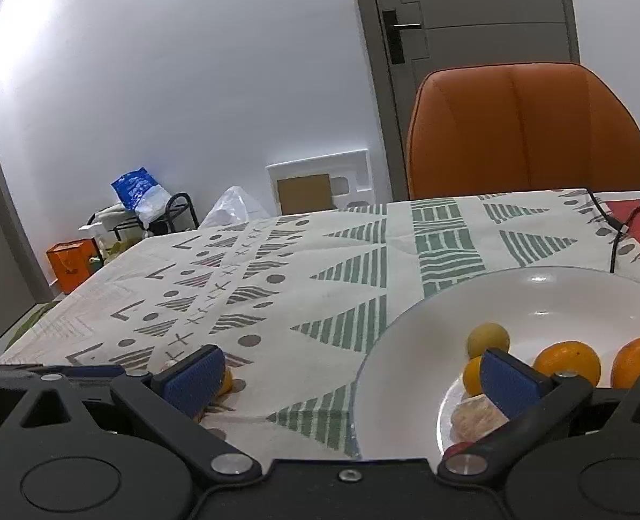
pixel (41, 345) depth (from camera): 0.37 metres
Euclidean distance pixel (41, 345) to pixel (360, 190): 1.50 metres
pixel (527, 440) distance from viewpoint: 0.06 metres
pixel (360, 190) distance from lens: 1.73 metres
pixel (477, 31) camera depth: 1.31 metres
